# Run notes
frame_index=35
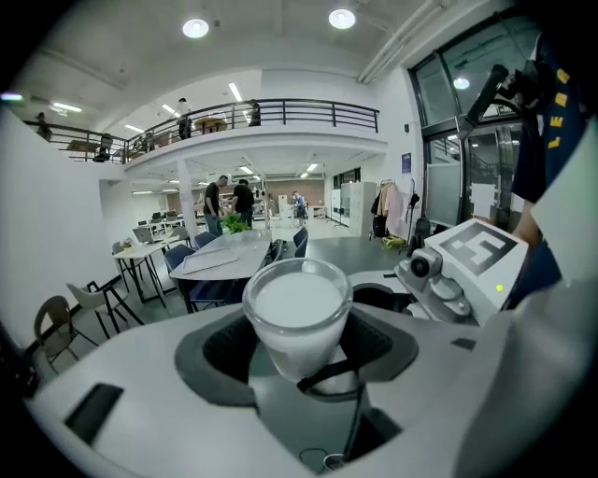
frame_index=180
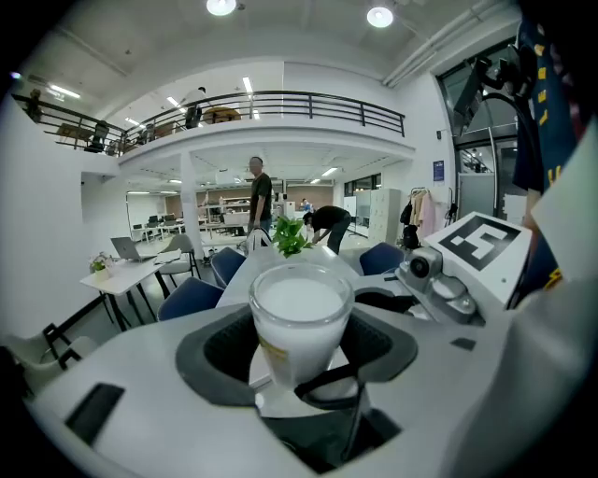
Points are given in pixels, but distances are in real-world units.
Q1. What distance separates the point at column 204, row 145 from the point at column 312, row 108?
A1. 2.49 m.

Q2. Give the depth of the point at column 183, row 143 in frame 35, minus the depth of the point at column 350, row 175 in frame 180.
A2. -3.01 m.

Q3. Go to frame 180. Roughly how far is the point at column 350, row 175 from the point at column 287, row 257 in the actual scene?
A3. 5.95 m.

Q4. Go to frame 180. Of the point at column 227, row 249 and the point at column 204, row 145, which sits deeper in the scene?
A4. The point at column 204, row 145.

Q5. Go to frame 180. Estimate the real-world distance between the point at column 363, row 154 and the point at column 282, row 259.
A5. 4.41 m.

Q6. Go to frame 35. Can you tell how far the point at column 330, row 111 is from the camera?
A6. 3.01 m.

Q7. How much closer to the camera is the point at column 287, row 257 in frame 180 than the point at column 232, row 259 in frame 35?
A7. 0.20 m.

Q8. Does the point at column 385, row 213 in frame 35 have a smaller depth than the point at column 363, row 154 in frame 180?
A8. Yep.

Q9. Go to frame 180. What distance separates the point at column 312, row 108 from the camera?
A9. 2.57 m.

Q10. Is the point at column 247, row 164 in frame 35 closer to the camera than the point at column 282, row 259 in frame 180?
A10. Nope.

